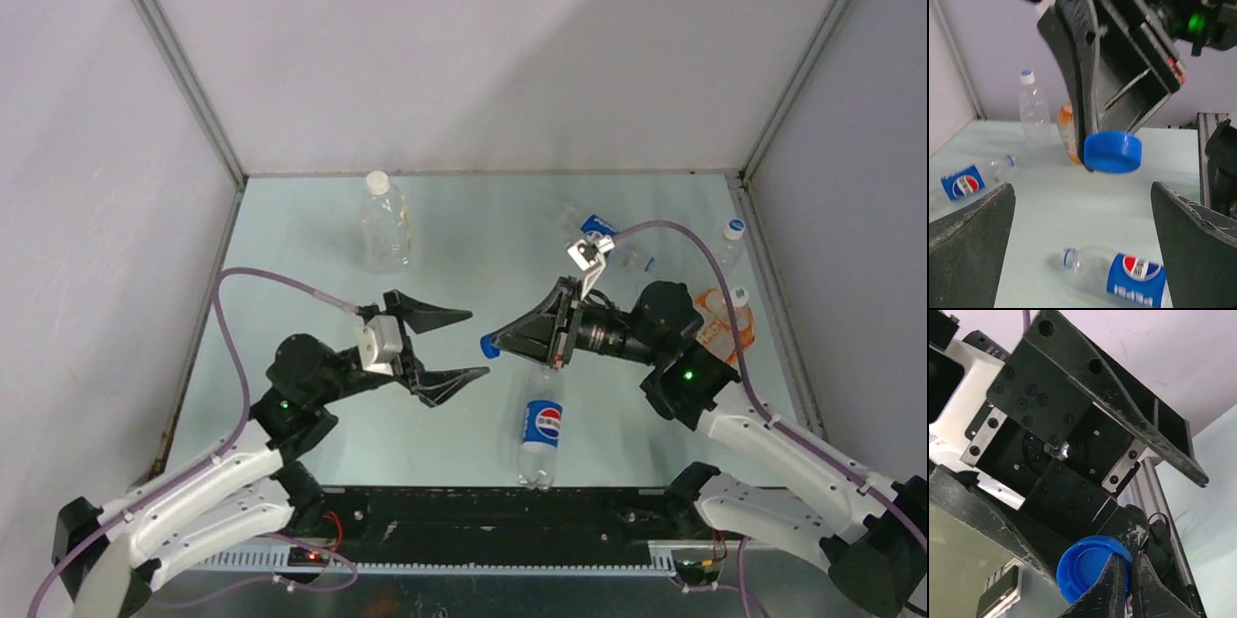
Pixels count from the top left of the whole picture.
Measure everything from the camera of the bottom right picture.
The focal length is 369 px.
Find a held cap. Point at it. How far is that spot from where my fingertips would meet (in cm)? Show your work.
Where the fingertips would meet: pixel (1129, 559), depth ≈ 14.9 cm
Held cap: pixel (1080, 567), depth ≈ 14.3 cm
Forward = object depth - fingertip depth = 14.3 - 14.9 = -0.6 cm
Right of the fingertips ≈ -1.9 cm
Down from the fingertips ≈ 0.2 cm
Total distance = √(forward² + right² + down²) = √((-0.6)² + (-1.9)² + 0.2²) = 2.0 cm
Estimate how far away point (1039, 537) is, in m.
0.198
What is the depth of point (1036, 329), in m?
0.183
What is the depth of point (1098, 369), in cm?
18.5
